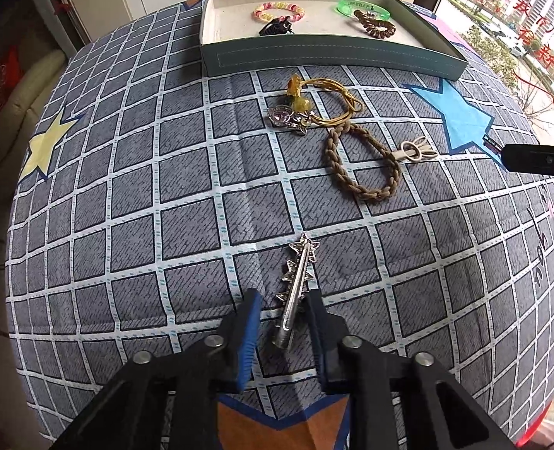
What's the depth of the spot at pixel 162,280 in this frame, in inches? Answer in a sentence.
The depth of the spot at pixel 162,280 is 5.0 inches.

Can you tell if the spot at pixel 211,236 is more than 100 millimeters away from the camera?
yes

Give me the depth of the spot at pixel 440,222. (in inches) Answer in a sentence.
The spot at pixel 440,222 sits 5.4 inches from the camera.

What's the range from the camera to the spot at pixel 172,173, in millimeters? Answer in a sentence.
The spot at pixel 172,173 lies at roughly 151 millimeters from the camera.

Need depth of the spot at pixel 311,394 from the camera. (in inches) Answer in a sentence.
The spot at pixel 311,394 has a depth from the camera of 4.3 inches.

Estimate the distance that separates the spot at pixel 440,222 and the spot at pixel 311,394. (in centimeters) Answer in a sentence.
distance from the spot at pixel 440,222 to the spot at pixel 311,394 is roughly 13.9 centimeters

